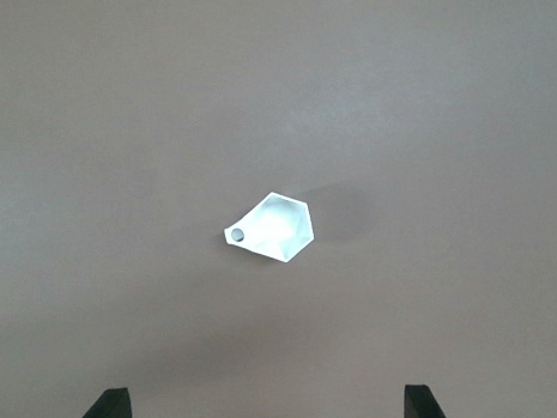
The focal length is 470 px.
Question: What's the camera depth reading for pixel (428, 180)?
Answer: Close to 650 millimetres.

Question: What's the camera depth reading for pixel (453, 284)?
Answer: Close to 658 millimetres.

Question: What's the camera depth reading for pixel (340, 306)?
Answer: Close to 668 millimetres.

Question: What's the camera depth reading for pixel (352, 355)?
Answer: Close to 672 millimetres.

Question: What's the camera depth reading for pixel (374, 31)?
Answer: Close to 638 millimetres.

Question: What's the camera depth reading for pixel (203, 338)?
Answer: Close to 680 millimetres.

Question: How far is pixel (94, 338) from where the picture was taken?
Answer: Roughly 686 millimetres.

